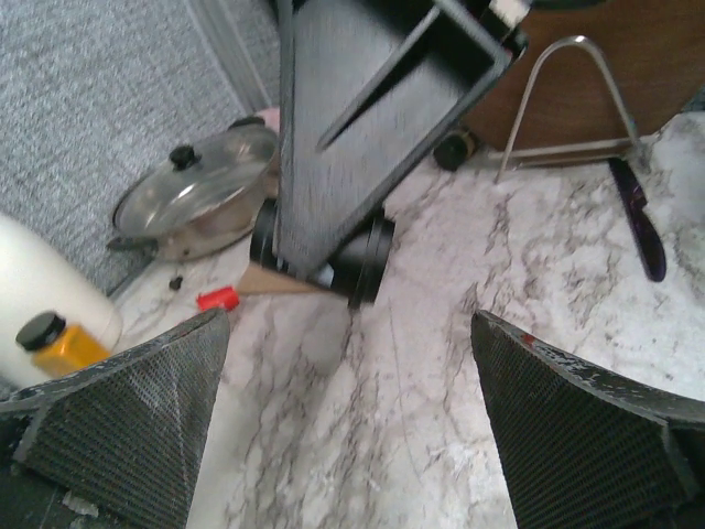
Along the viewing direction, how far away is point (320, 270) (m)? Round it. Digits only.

0.13

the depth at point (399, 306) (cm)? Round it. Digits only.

43

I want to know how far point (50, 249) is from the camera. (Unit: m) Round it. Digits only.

0.49

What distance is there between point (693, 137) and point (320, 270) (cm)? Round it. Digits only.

53

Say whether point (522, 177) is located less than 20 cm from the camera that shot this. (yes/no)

no

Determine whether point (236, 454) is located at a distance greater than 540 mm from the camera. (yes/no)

no

